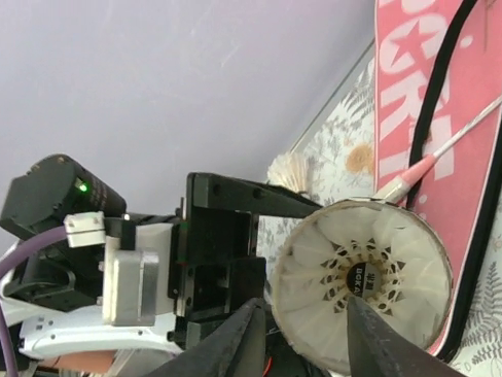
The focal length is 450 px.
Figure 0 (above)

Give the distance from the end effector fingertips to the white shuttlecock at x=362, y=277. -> 43 mm
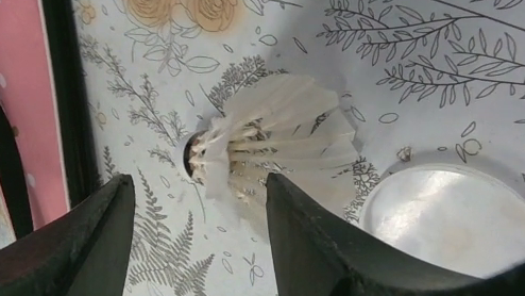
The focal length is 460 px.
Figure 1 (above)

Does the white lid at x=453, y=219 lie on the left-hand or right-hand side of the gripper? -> Right
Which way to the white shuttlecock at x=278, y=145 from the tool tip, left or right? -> Right
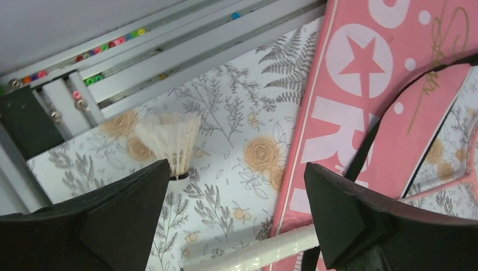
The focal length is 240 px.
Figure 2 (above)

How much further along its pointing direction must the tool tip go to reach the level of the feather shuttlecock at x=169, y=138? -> 65 mm
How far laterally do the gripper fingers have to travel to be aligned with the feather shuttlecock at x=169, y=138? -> Left 65 mm
